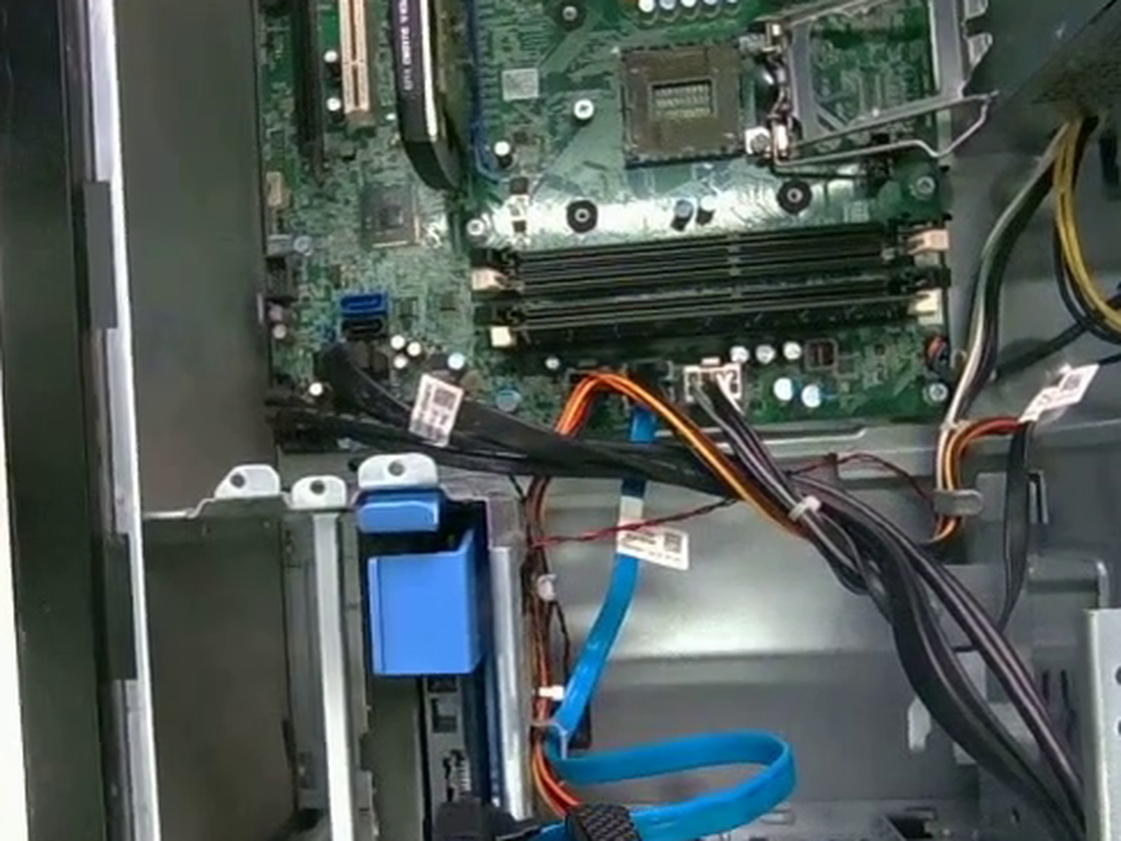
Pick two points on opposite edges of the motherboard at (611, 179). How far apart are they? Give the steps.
Real size ~ 24.6 cm
Edges: (265, 179), (945, 179)
Size in the image = 945 - 265 = 680 px
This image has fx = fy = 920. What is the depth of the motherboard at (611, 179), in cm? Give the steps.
Distance from the camera = focal length * real size / size in the image = 920 * 24.6 / 680 = 33.3 cm
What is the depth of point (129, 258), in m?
0.237
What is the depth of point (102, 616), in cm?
19.4
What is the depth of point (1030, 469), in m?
0.255
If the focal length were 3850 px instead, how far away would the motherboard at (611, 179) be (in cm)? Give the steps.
Distance from the camera = focal length * real size / size in the image = 3850 * 24.6 / 680 = 139.3 cm
